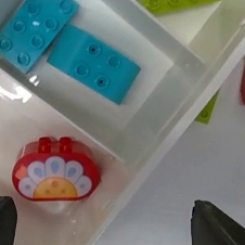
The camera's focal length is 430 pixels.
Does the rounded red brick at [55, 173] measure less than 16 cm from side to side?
yes
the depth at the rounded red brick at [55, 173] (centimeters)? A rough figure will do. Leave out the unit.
32
